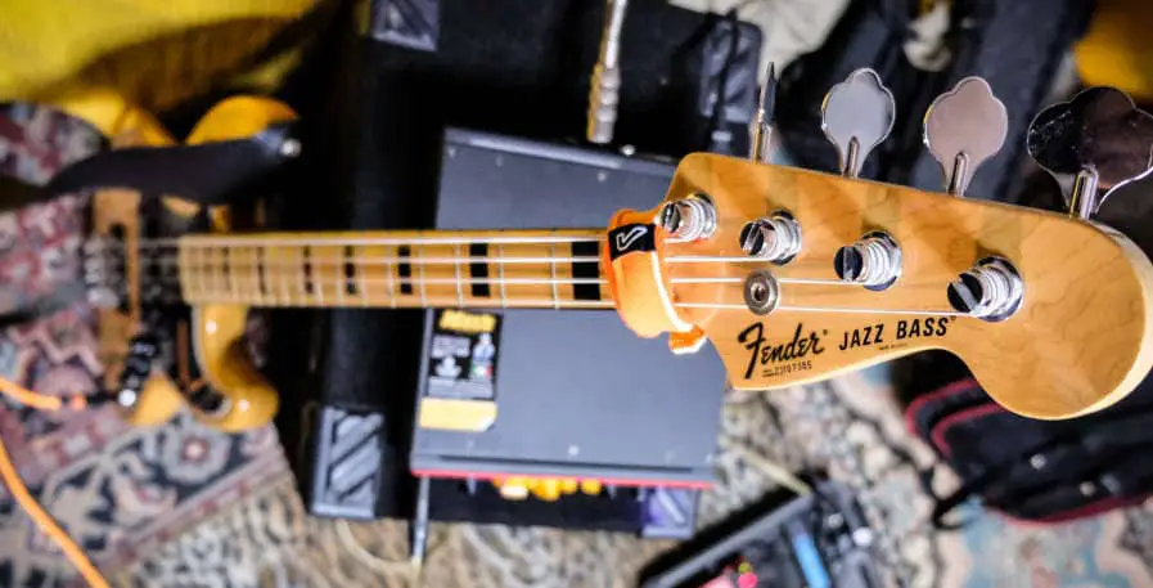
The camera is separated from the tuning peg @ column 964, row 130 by 64 centimetres.
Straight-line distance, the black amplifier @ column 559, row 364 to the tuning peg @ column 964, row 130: 35 centimetres.
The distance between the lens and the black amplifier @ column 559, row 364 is 93 centimetres.
